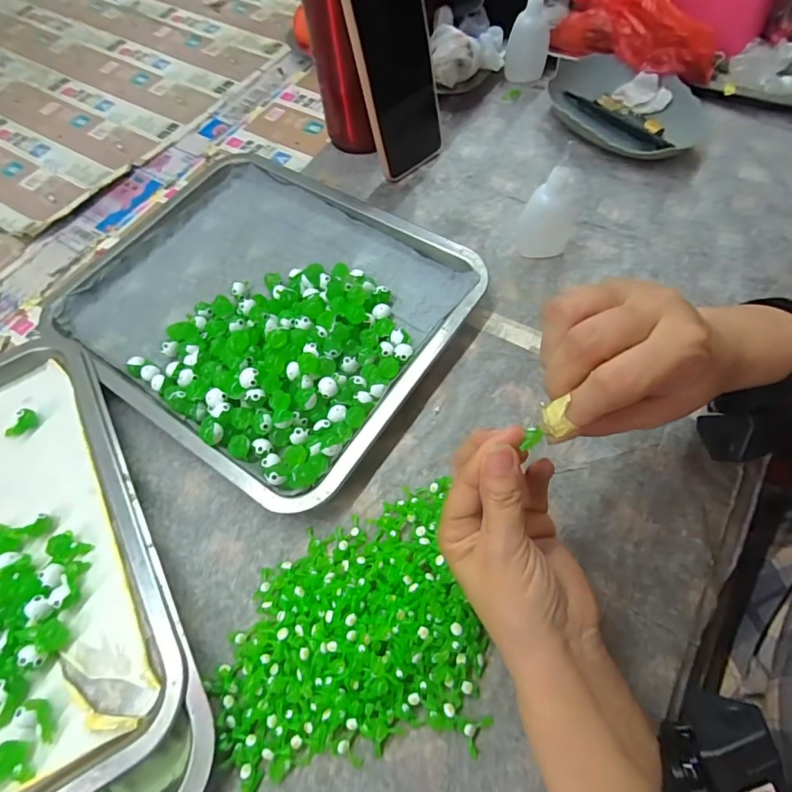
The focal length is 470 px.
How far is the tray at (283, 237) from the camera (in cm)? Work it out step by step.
Endpoints: (131, 228), (392, 420)
Real size ≈ 27.8 cm
Apparent size = sqrt((392 - 131)^2 + (420 - 228)^2) = 324 px
Distance from the camera = focal length * real size / apparent size = 470 * 27.8 / 324 = 40.3 cm
